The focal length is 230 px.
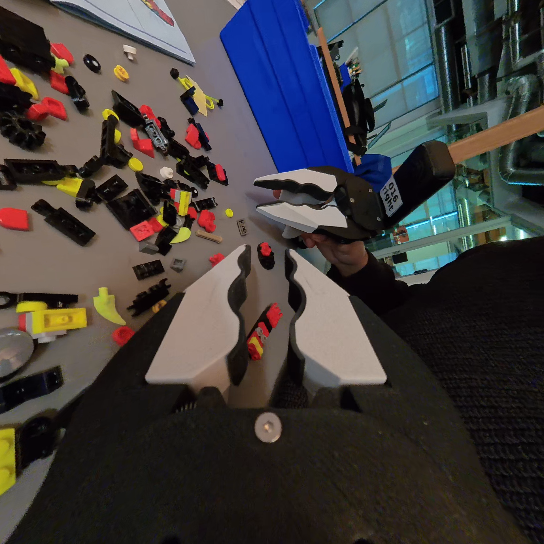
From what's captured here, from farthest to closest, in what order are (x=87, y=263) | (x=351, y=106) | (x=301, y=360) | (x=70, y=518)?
1. (x=351, y=106)
2. (x=87, y=263)
3. (x=301, y=360)
4. (x=70, y=518)

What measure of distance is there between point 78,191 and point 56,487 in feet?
0.363

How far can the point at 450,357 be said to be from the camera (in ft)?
0.595

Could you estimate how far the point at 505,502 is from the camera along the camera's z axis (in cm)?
11.3

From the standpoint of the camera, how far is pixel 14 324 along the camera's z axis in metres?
0.082

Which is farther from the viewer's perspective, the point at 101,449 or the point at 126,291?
the point at 126,291

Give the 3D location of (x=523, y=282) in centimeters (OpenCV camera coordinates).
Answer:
(23.0, 1.0, 20.9)

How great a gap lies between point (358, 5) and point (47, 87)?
7.768m

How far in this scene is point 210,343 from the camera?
7.4 cm

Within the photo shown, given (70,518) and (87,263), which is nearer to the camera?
(70,518)

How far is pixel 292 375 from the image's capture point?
22.6cm

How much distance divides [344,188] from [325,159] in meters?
0.100

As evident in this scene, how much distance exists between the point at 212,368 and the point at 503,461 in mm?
178

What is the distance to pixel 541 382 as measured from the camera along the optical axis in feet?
0.469

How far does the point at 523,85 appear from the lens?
2.658 meters

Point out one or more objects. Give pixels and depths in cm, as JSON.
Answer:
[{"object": "blue bin", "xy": [282, 88], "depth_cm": 31.4}]

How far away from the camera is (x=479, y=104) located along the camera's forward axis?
3.855 meters

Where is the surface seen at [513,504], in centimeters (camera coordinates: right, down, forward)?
(11.8, 11.3, 11.1)
